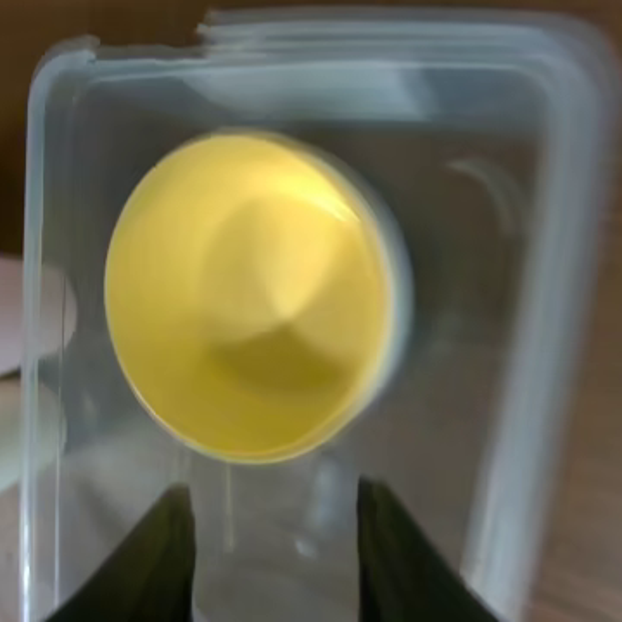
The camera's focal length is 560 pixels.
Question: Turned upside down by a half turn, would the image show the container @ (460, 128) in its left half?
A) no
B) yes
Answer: B

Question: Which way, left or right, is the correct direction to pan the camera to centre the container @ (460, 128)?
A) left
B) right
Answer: B

